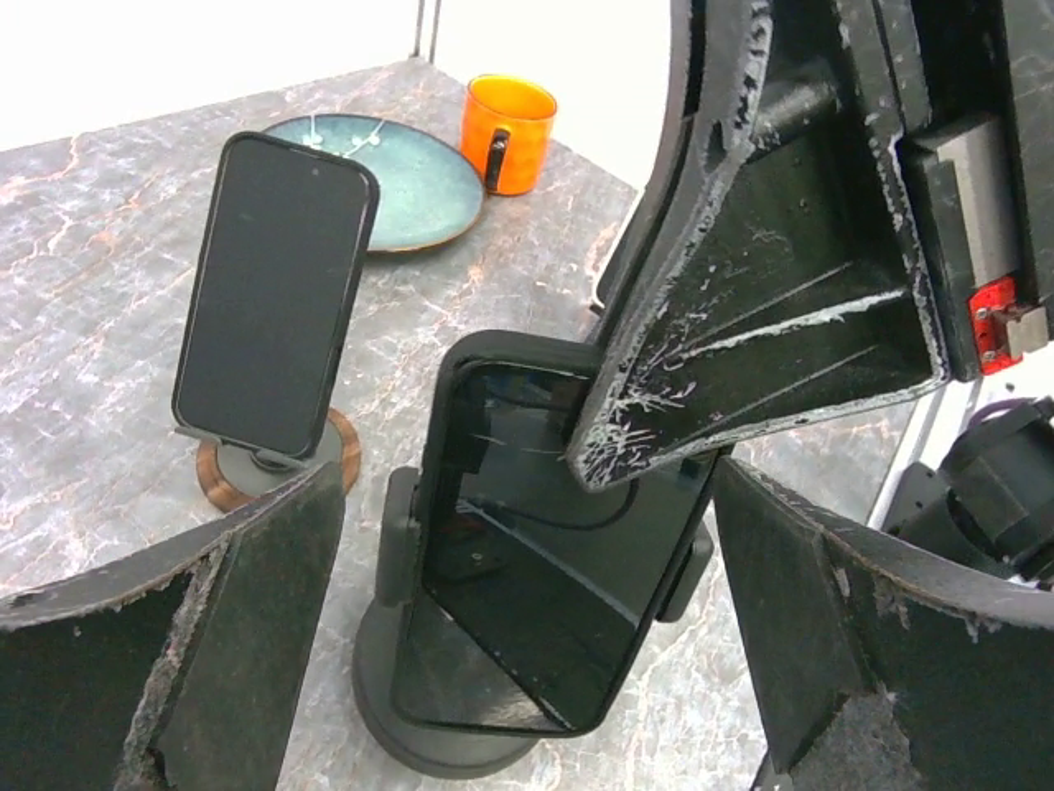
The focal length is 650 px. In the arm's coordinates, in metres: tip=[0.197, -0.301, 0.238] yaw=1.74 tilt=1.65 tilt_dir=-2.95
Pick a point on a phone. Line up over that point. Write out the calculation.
Phone: at (531, 577)
Going straight down, the gripper lands at: (509, 532)
Error right in the picture: about 0.010 m
Error up in the picture: about -0.003 m
Picture right, in the arm's axes = (cos(yaw), sin(yaw)) = (cos(1.74), sin(1.74)) = (-0.168, 0.986)
Picture up, in the arm's axes = (-sin(yaw), cos(yaw)) = (-0.986, -0.168)
Move = error right * picture right + error up * picture up = 0.010 * (-0.168, 0.986) + (-0.003) * (-0.986, -0.168) = (0.001, 0.010) m
Goal = tip + move = (0.197, -0.301) + (0.001, 0.010) = (0.198, -0.291) m
Length of the move = sqrt(0.001^2 + 0.010^2) = 0.010 m
Lined up to begin with (within 0.02 m)? 0.010 < 0.02, so yes
